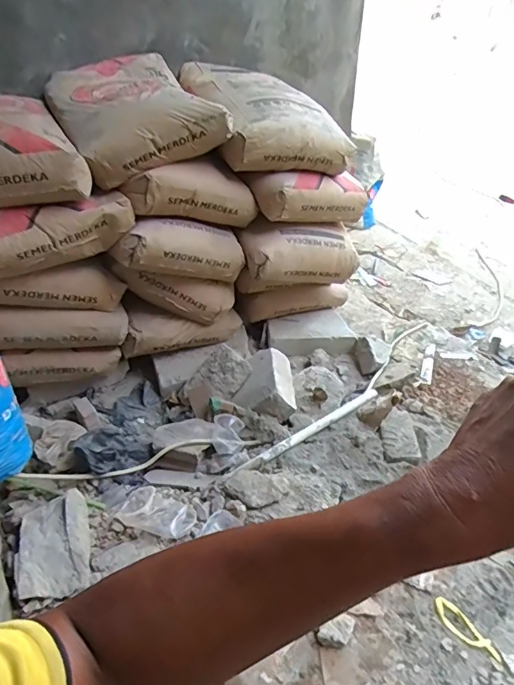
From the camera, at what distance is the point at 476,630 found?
0.811 m

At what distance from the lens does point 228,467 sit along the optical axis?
1082 mm

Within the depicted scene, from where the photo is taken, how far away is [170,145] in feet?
3.571

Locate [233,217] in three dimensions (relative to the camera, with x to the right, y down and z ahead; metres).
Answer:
(-0.063, -0.327, 1.265)

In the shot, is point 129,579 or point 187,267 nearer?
point 129,579

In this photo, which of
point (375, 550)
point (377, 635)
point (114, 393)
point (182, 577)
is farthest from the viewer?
point (114, 393)

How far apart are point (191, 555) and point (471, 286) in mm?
2062

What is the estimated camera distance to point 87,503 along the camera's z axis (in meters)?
0.963

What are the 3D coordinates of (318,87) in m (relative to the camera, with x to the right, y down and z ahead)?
(0.220, -0.913, 1.730)

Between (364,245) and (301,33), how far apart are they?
1.049 meters

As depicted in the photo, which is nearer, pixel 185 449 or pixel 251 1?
pixel 185 449

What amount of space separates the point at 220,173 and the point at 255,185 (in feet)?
0.358

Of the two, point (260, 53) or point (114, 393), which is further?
point (260, 53)

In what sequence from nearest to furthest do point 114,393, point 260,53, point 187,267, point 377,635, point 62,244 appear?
1. point 377,635
2. point 62,244
3. point 187,267
4. point 114,393
5. point 260,53

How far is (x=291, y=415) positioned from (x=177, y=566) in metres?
0.918

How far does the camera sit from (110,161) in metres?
1.059

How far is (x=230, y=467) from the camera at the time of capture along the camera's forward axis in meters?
1.082

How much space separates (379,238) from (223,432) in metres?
1.728

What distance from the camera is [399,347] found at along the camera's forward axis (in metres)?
1.561

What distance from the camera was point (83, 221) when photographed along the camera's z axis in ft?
3.490

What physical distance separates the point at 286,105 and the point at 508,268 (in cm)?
141.5

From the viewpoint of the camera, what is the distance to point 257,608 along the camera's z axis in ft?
0.860

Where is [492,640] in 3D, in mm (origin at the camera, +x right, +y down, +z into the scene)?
(390, 492, 798)
